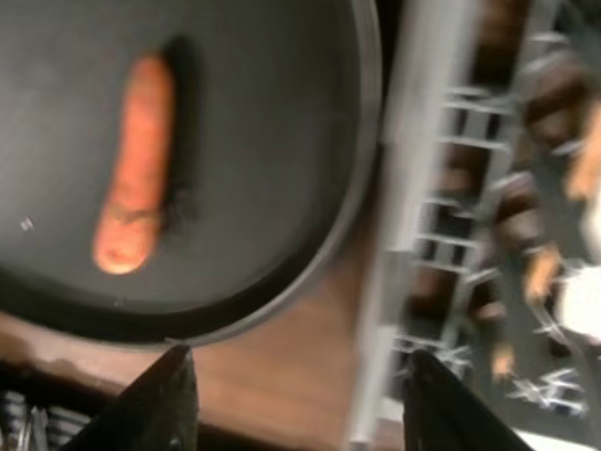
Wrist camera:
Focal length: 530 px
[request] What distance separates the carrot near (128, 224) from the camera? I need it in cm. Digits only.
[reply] 28
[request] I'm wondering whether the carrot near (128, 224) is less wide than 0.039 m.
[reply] yes
